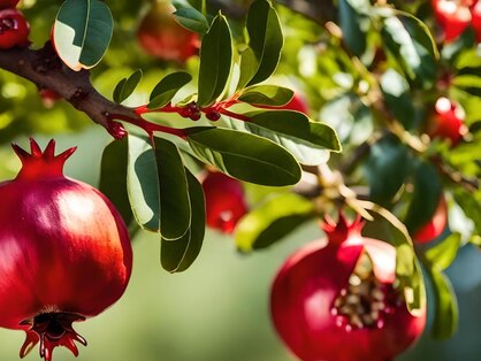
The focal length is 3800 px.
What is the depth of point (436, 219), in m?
1.901
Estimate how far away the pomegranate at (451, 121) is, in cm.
190.4
